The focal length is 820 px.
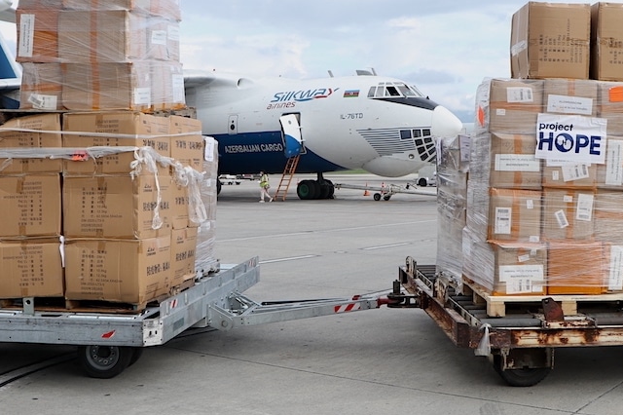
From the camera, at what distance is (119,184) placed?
17.8 ft

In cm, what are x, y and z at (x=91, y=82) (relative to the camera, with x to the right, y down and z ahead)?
(-152, -87, 567)

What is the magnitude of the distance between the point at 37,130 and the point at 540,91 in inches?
133

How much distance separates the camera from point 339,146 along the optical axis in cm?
2303

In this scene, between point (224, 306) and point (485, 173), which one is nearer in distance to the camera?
point (485, 173)

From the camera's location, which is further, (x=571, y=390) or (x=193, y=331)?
(x=193, y=331)

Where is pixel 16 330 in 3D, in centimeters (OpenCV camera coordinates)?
(-194, 80, 553)

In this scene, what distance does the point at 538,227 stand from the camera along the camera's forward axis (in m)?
5.25

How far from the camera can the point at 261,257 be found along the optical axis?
12066 mm

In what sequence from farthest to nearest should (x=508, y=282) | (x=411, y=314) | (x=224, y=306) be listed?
(x=411, y=314) > (x=224, y=306) > (x=508, y=282)

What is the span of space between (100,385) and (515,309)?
2.82m

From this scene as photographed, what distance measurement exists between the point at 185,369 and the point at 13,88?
18.6 meters

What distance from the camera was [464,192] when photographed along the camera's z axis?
20.6 feet

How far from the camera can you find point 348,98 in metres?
22.7

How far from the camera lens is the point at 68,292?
554 centimetres

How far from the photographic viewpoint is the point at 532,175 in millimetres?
5248

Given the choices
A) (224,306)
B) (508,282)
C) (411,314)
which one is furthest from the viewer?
(411,314)

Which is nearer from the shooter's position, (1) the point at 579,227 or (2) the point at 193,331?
(1) the point at 579,227

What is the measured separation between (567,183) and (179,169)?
2718 millimetres

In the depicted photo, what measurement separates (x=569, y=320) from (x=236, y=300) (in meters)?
2.91

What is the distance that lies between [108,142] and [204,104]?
20.5 metres

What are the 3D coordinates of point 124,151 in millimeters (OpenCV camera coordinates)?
(-1232, -372, 5430)

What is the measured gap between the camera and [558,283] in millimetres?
5265
